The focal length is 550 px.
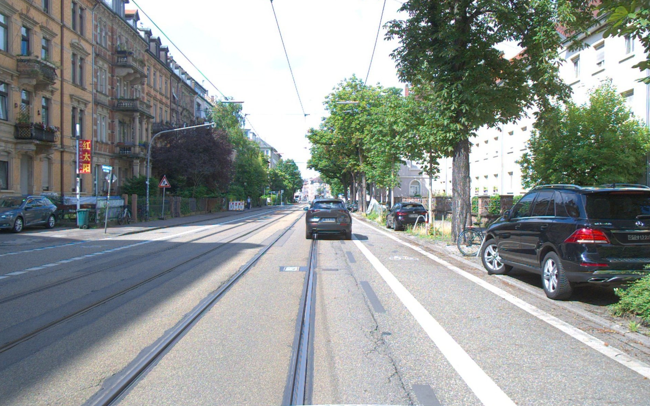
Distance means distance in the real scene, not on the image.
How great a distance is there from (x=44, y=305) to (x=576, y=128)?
24.0 m

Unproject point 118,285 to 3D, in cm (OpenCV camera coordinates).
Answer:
(-358, 136, 963)

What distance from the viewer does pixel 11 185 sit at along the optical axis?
3129 centimetres

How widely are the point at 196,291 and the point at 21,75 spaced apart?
94.1 ft

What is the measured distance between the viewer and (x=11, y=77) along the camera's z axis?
31065 millimetres

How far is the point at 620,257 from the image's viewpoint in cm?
800

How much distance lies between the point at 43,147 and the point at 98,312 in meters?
30.2

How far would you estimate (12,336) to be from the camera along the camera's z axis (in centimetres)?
609

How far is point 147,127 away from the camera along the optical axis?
164 feet

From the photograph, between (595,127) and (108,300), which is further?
(595,127)

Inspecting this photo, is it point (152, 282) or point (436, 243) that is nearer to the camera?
point (152, 282)

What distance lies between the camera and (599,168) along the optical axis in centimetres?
2374

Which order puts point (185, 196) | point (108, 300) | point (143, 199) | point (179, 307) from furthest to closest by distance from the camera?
point (185, 196), point (143, 199), point (108, 300), point (179, 307)

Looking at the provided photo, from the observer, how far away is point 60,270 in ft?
38.8

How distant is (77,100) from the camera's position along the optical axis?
127ft

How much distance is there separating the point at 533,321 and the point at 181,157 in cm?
4716

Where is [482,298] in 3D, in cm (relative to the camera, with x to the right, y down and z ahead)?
(248, 143, 871)

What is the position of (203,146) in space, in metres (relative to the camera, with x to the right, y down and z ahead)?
(-11.14, -4.96, 50.95)

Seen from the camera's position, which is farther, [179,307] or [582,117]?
[582,117]

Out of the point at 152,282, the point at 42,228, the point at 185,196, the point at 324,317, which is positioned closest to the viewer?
the point at 324,317

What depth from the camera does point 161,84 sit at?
6087 centimetres

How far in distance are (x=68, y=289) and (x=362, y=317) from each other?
5.29 m

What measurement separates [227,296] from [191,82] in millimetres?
70999
